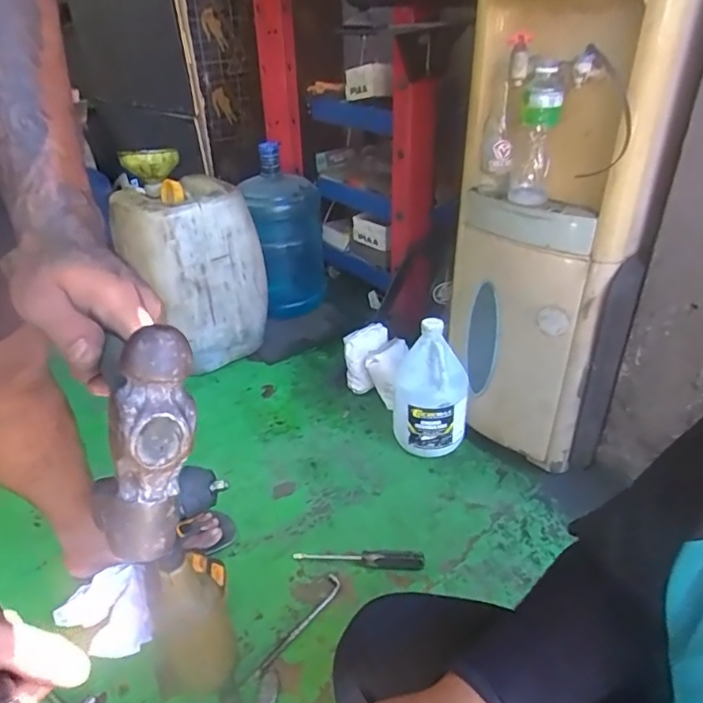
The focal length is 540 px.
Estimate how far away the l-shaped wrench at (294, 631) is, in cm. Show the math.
Opposite edges: (333, 573), (245, 683)
Physical span across the view ~ 21.8 cm
Span in the image = sqrt((333 - 245)**2 + (683 - 573)**2) = 141 px
Distance = focal length * physical span / span in the image = 540 * 21.8 / 141 = 83.5 cm
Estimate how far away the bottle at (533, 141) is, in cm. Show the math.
Opposite edges: (550, 59), (525, 206)
Physical span across the view ~ 24.2 cm
Span in the image = sqrt((550 - 525)**2 + (206 - 59)**2) = 149 px
Distance = focal length * physical span / span in the image = 540 * 24.2 / 149 = 87.7 cm
